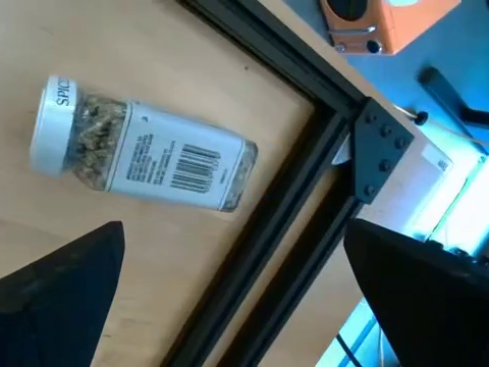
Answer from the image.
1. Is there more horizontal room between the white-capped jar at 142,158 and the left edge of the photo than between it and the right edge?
no
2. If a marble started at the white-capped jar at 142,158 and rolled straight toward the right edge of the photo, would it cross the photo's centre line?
yes
